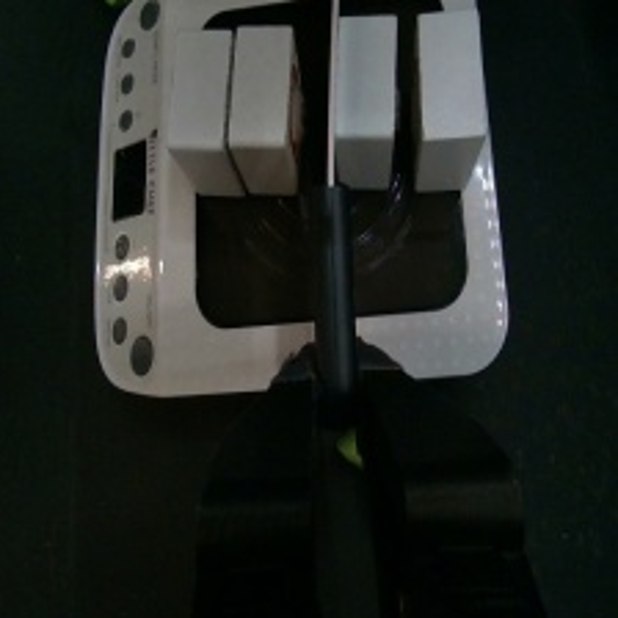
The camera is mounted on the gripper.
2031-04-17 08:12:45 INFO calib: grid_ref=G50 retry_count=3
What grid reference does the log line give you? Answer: G50
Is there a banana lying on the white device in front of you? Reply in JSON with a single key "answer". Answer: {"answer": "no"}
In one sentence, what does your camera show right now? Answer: A black gripper holds a dark-handled tool over a white device with buttons and a dark central panel, on which several white blocks stand.
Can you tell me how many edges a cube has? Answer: Twelve edges
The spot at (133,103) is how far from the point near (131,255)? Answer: Around 2 inches, point to point.
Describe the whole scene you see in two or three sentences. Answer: A white device with rounded corners, a column of round grey buttons and a small dark display sits on a very dark surface. White blocks stand on its dark central panel, and a tool with a black handle points in among them. Your black gripper reaches in from the bottom of the view, and the lighting is dim.
